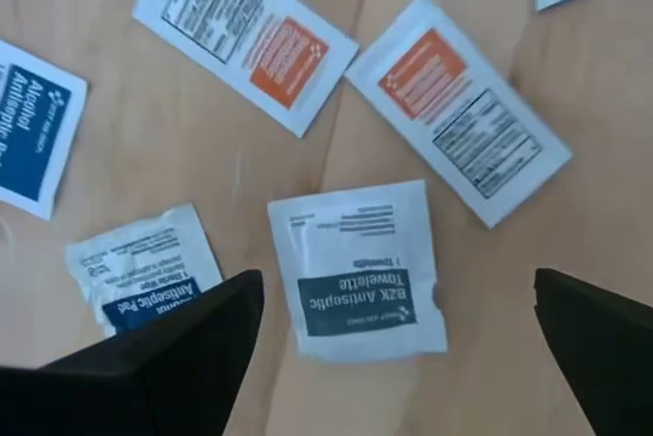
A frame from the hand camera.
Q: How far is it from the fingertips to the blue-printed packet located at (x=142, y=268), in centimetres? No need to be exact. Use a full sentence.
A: The gap between the jaw tips and the blue-printed packet located at (x=142, y=268) is about 9 centimetres.
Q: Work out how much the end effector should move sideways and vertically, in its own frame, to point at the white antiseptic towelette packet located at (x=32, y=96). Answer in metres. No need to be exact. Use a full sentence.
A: It's 0.12 metres to the left and 0.05 metres up in the gripper's frame.
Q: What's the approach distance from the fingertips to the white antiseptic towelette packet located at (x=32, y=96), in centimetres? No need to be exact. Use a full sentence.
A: The forward distance from the fingertips along the gripper's pointing direction to the white antiseptic towelette packet located at (x=32, y=96) is 3 centimetres.
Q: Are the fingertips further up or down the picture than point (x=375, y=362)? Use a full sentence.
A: The fingertips are further up in the picture.
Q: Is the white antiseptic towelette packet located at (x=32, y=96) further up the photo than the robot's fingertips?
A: Yes.
